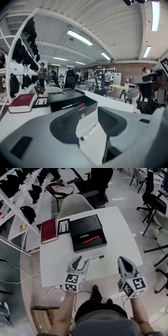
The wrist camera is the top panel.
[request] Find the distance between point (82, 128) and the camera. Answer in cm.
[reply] It's about 15.6 centimeters away.
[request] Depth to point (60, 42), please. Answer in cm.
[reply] That's 210.4 centimeters.
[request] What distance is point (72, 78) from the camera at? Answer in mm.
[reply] Somewhere near 1196 millimeters.
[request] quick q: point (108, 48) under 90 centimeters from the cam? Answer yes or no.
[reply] no
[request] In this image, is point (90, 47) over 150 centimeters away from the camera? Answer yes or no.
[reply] yes
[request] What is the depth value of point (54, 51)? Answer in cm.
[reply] The depth is 287.8 centimeters.
